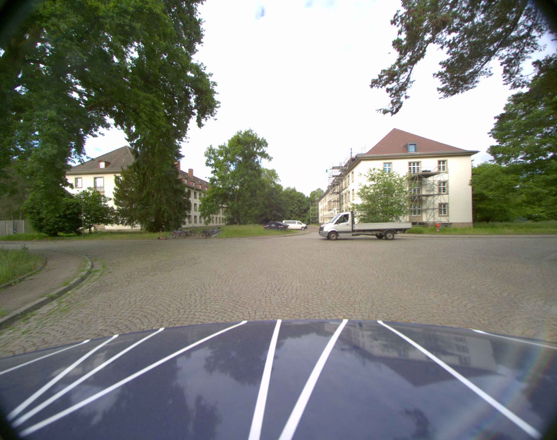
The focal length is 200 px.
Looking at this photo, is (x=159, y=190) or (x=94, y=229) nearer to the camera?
(x=159, y=190)

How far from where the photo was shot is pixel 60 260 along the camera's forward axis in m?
10.1

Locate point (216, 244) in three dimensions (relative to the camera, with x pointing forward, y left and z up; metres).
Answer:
(15.52, 5.05, -1.79)

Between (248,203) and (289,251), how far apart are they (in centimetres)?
3142

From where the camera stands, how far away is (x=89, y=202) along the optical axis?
83.0ft

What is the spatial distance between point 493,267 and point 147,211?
102 feet

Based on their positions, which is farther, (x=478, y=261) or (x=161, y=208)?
(x=161, y=208)

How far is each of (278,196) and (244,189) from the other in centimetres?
3034

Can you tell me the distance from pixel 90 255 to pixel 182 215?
1937 centimetres

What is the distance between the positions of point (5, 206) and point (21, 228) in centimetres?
4033

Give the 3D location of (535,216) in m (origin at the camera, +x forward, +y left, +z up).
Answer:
(43.69, -57.25, 1.30)

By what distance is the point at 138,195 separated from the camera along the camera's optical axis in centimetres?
2502

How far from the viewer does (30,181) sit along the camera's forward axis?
717 centimetres

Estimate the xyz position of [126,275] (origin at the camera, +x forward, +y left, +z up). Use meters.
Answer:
(7.10, 5.56, -1.93)

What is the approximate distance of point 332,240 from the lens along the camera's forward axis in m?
16.7

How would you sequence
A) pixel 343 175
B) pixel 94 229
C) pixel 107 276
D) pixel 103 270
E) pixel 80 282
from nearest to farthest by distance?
pixel 80 282 → pixel 107 276 → pixel 103 270 → pixel 94 229 → pixel 343 175

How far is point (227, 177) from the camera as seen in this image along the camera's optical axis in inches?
1611

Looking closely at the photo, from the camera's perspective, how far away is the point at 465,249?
11175 mm

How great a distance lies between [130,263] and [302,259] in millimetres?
8003

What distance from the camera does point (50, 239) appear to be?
23.6 meters

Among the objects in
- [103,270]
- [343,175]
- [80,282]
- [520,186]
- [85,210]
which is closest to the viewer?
[80,282]

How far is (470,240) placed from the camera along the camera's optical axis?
15.6 metres
